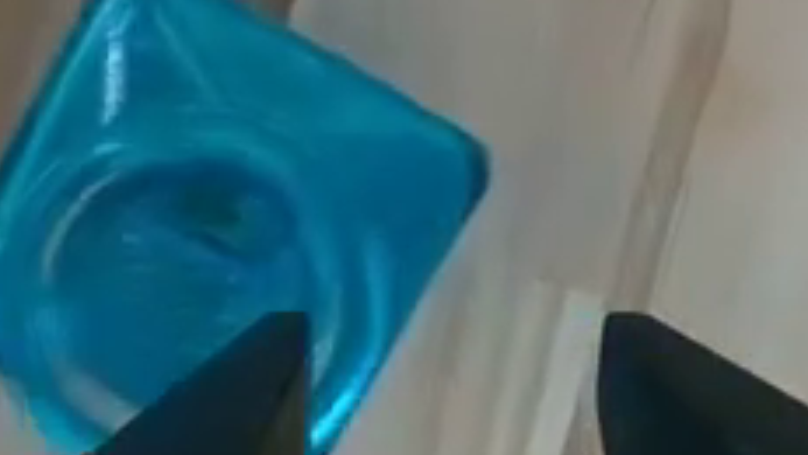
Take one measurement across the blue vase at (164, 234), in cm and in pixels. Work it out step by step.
Physical size ~ 6.0 cm
Endpoints: (10, 147), (382, 356)
Apparent size = sqrt((382 - 10)**2 + (356 - 147)**2) = 427 px
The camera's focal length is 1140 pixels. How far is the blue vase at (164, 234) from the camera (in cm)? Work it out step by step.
Distance from the camera = focal length * physical size / apparent size = 1140 * 6.0 / 427 = 16.0 cm
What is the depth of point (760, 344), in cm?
27.3
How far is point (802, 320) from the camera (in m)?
0.27
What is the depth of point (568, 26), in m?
0.26
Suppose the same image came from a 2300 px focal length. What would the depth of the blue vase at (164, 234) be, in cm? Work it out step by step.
Distance from the camera = focal length * physical size / apparent size = 2300 * 6.0 / 427 = 32.3 cm
